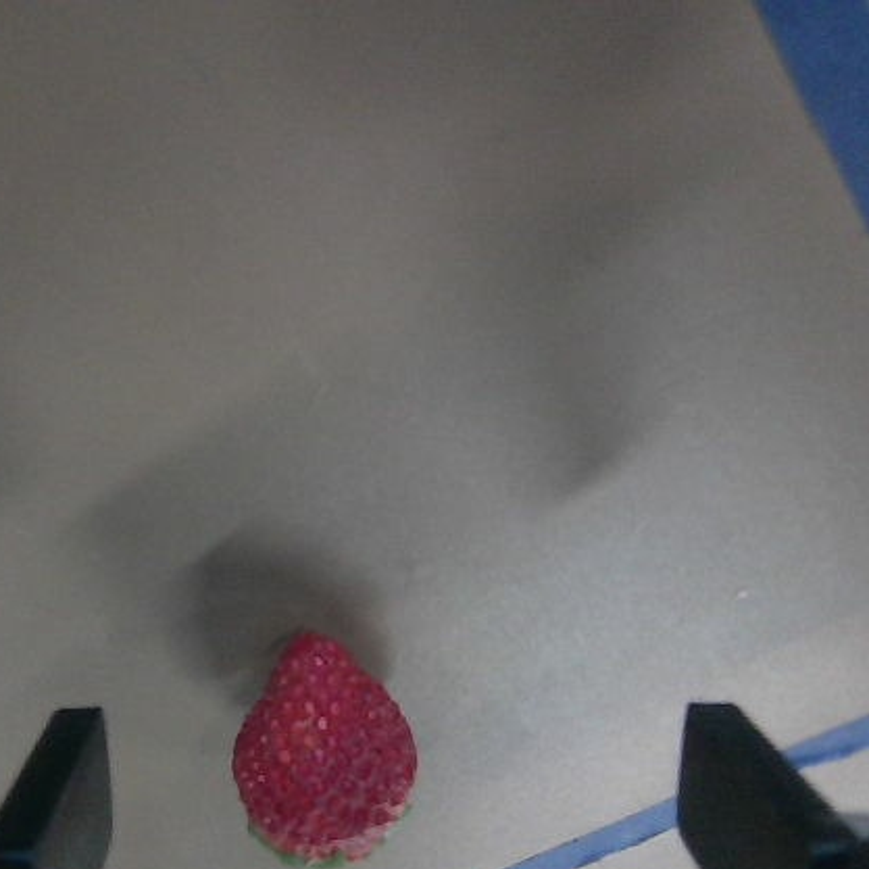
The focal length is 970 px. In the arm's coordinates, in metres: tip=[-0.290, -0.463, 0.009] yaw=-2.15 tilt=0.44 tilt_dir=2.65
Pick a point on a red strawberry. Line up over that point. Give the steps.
Red strawberry: pixel (326, 745)
Where the gripper would land: (390, 733)
Error right in the picture ≈ -0.011 m
Error up in the picture ≈ 0.001 m
Picture right, in the arm's axes = (cos(yaw), sin(yaw)) = (cos(-2.15), sin(-2.15)) = (-0.547, -0.837)
Picture up, in the arm's axes = (-sin(yaw), cos(yaw)) = (0.837, -0.547)
Move = error right * picture right + error up * picture up = -0.011 * (-0.547, -0.837) + 0.001 * (0.837, -0.547) = (0.007, 0.009) m
Goal = tip + move = (-0.290, -0.463) + (0.007, 0.009) = (-0.283, -0.454) m
Distance to move = sqrt(0.007^2 + 0.009^2) = 0.011 m
Lined up before the move (within 0.02 m)? 0.011 < 0.02, so yes
